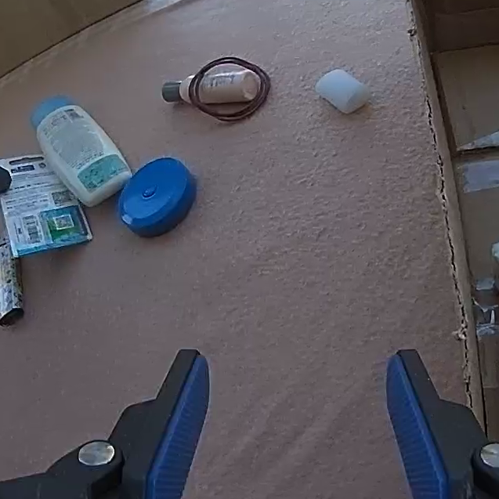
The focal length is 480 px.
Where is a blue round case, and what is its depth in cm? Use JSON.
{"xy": [157, 196], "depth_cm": 27.3}
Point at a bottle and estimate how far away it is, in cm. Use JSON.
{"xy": [78, 153], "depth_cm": 30.6}
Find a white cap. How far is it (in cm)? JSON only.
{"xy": [342, 90], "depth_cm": 26.6}
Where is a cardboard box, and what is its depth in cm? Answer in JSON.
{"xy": [439, 164], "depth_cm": 15.7}
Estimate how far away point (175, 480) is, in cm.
8.2
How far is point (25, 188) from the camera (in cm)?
30.3
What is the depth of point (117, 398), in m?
0.231
